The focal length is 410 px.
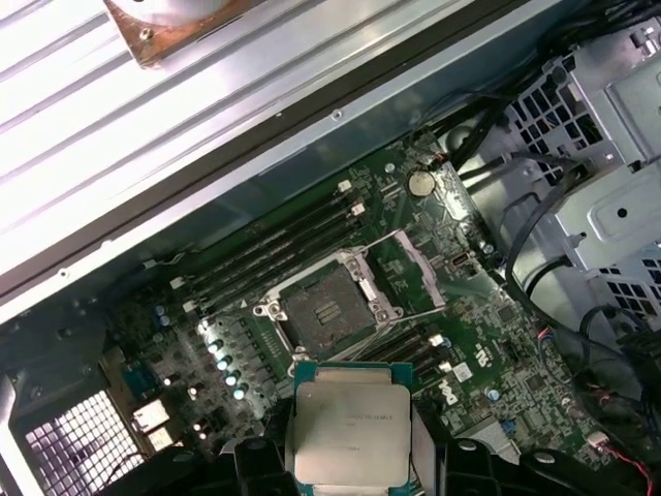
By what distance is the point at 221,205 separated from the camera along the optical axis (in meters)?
0.242

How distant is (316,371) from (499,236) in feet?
0.788

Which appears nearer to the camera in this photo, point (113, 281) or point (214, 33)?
point (113, 281)

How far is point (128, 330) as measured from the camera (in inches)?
12.95

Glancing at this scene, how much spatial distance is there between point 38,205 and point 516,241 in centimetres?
38.7

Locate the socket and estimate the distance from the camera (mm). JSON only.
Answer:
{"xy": [322, 308], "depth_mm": 324}

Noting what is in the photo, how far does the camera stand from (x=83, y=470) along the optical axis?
0.235m

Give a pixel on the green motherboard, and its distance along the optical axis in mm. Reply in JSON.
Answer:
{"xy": [485, 342], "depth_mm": 325}

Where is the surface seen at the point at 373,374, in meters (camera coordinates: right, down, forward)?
(0.017, 0.047, 0.160)

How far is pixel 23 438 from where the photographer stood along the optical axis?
204 millimetres

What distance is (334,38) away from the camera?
0.351m

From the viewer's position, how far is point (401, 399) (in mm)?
153

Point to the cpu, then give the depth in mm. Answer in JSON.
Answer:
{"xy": [351, 424], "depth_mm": 152}

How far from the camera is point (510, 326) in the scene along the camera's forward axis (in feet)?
1.064

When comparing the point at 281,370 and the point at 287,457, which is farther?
the point at 281,370

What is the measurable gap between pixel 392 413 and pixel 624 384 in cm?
27.6

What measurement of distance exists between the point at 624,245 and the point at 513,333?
111mm

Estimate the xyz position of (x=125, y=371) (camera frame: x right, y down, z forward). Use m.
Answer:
(-0.160, 0.092, 0.318)

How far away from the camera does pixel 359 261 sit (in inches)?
12.54

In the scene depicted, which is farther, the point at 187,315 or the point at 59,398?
the point at 187,315
